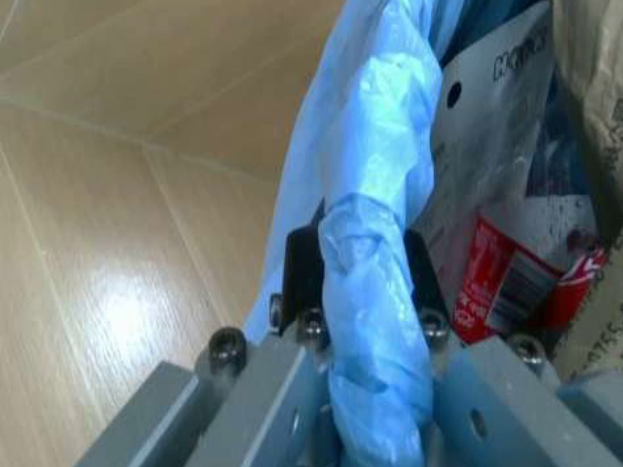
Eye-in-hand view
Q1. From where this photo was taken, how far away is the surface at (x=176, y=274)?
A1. Close to 50.5cm.

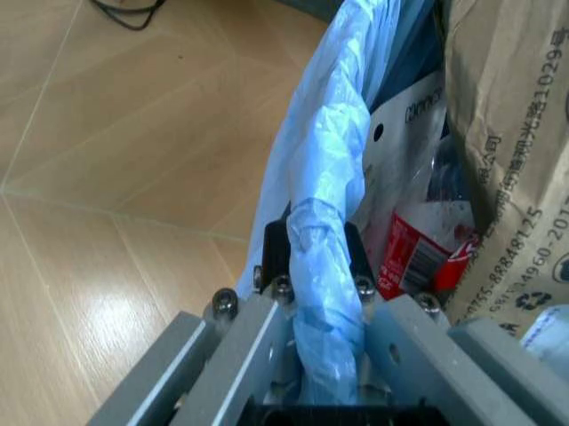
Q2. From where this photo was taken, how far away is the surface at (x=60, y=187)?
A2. Close to 60.0cm.

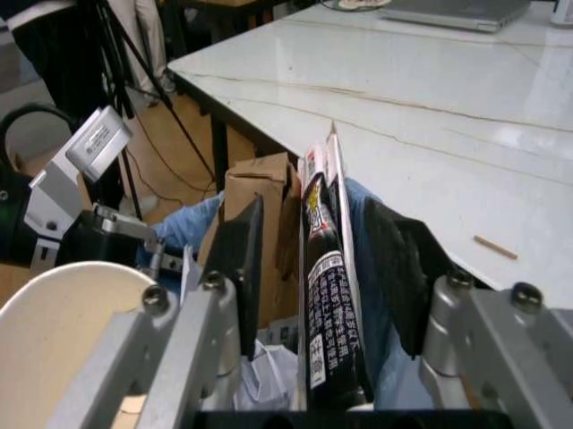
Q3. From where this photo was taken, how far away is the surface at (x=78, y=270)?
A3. Close to 13.2cm.

